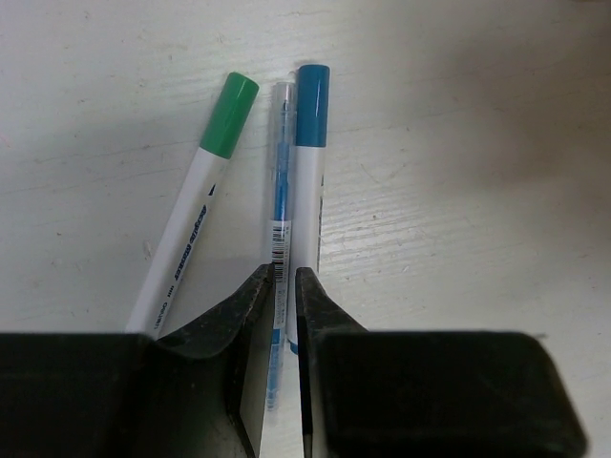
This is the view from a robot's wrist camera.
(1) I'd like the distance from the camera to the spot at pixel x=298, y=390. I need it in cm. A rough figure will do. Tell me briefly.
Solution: 19 cm from the camera.
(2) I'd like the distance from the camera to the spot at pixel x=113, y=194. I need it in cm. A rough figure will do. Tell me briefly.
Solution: 15 cm from the camera.
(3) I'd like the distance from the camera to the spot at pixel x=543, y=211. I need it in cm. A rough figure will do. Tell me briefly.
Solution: 19 cm from the camera.
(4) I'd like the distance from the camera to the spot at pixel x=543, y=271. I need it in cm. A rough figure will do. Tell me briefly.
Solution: 20 cm from the camera.
